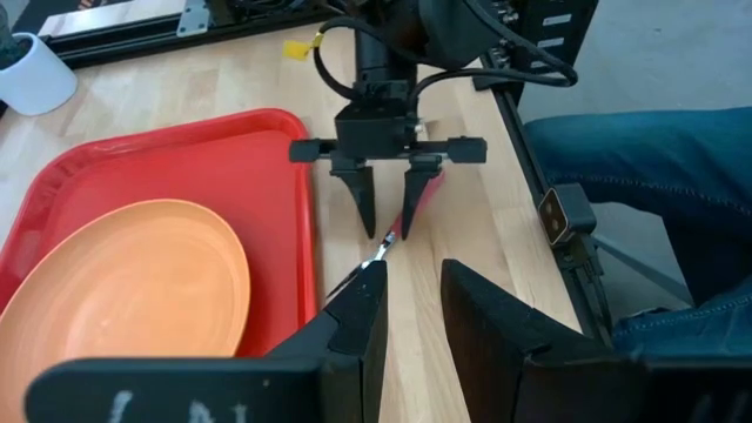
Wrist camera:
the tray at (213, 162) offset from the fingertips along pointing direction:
14.7 inches
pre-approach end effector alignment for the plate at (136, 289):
Left: 10.5 inches / down: 6.0 inches
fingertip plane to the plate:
9.8 inches
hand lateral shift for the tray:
Left: 8.7 inches
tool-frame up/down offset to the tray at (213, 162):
Down: 1.8 inches
